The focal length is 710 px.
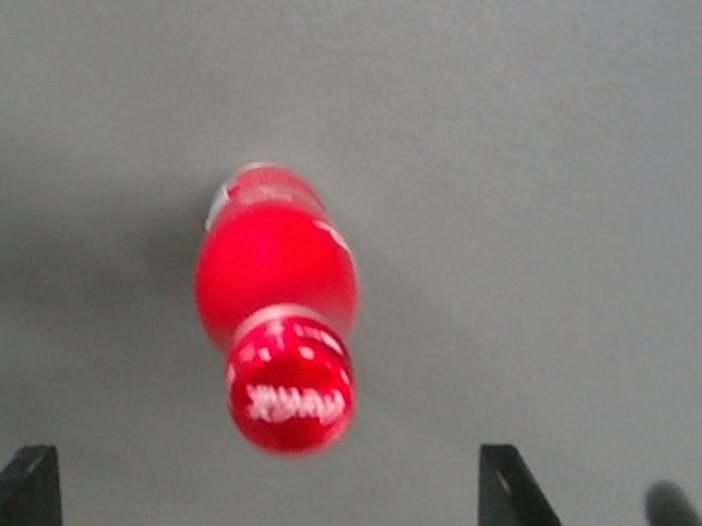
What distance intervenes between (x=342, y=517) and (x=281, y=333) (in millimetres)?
216

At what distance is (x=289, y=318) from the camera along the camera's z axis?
0.18 metres

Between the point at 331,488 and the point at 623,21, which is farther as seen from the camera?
the point at 331,488

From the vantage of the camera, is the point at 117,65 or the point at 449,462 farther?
the point at 449,462

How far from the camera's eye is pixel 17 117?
287 millimetres

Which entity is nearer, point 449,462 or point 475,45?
point 475,45

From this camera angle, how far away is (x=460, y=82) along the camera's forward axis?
1.025ft

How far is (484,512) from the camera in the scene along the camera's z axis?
0.14 meters

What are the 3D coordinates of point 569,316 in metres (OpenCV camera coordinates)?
(0.105, 0.025, 0.353)

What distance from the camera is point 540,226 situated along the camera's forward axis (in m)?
0.34

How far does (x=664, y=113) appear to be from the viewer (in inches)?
13.07

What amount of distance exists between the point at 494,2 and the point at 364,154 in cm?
8.6

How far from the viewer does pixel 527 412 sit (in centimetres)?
36.4

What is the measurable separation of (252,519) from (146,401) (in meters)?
0.08

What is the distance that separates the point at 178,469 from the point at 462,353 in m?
0.15

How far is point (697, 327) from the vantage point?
1.203 feet

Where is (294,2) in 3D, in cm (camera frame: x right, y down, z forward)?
(-2.4, -11.0, 29.3)

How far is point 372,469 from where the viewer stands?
0.36 m

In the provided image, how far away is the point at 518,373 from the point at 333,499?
109mm

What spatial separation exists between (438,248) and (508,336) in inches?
2.29

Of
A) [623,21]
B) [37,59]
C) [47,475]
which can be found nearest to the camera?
[47,475]

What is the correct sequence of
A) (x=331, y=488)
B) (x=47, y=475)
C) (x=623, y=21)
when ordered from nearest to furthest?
1. (x=47, y=475)
2. (x=623, y=21)
3. (x=331, y=488)

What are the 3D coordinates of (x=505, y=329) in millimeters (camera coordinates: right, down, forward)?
(73, 31, 349)
